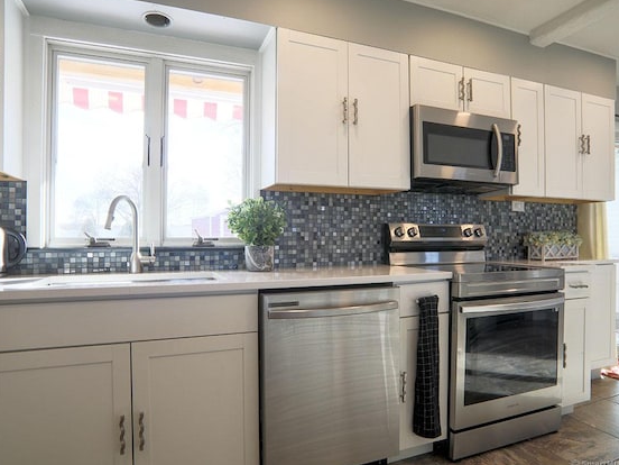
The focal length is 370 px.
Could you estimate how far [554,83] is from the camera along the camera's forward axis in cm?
265

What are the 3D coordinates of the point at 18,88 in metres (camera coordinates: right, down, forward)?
(-1.39, -0.69, 1.79)

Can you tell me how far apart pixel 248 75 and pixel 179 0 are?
57cm

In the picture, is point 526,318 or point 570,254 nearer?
point 526,318

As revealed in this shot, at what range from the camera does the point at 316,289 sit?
63.4 inches

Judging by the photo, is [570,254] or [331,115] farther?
[570,254]

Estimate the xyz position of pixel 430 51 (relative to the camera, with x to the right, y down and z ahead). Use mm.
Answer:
(754, -1131, 2269)

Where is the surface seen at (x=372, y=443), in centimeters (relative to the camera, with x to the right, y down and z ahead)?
(29, 96, 167)

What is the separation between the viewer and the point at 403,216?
249 cm

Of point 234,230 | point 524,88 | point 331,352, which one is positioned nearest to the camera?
point 331,352

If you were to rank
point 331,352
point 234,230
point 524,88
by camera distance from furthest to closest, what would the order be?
point 524,88 → point 234,230 → point 331,352

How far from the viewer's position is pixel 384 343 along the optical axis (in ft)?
5.53

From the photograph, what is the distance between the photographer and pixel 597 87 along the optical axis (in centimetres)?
281

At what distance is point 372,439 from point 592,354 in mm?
1958

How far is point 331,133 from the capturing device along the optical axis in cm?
200

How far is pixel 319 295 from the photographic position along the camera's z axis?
5.17 ft

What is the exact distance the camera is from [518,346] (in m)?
2.00

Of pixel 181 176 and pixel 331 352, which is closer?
pixel 331 352

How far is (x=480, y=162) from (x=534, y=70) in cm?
93

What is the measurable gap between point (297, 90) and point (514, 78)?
1.61 meters

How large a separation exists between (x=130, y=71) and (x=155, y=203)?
29.7 inches

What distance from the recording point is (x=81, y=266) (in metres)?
1.88

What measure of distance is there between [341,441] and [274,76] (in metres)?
1.81
